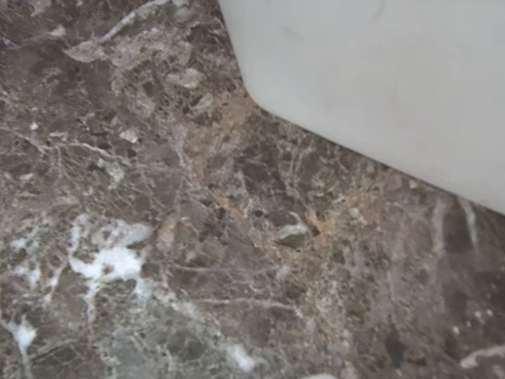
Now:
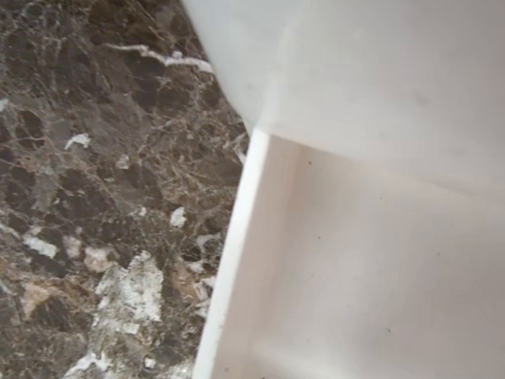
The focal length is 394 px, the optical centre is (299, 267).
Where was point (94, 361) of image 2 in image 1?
out of view
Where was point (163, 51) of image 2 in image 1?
out of view
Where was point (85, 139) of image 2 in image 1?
out of view
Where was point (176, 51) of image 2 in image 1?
out of view
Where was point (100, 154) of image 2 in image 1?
out of view
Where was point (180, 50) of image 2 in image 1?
out of view
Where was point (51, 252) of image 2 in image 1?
out of view
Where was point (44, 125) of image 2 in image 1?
out of view
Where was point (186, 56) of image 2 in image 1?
out of view
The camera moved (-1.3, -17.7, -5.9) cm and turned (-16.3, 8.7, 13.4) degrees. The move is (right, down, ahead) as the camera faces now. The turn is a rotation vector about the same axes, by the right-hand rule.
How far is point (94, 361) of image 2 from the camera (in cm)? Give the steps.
In image 1: out of view, so can't triangulate
Depth ≈ 18.6 cm
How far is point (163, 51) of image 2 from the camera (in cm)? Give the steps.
In image 1: out of view, so can't triangulate
Depth ≈ 19.6 cm
